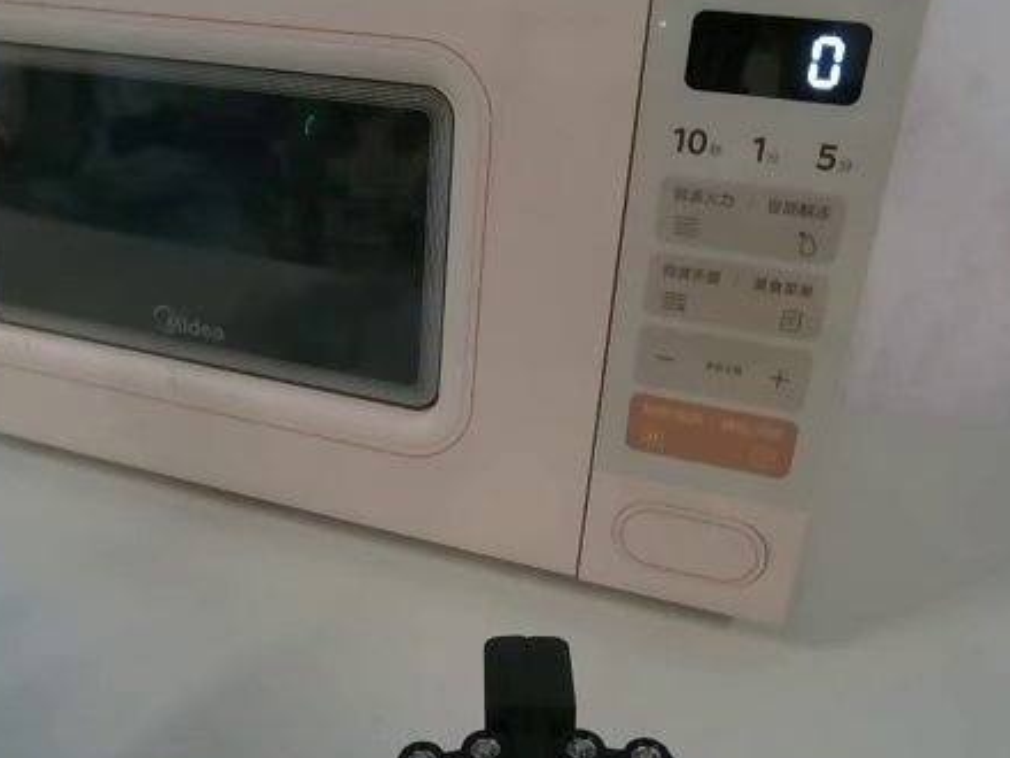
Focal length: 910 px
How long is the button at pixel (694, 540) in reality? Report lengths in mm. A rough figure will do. 57 millimetres
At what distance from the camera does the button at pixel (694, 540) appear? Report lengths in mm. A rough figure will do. 336 millimetres
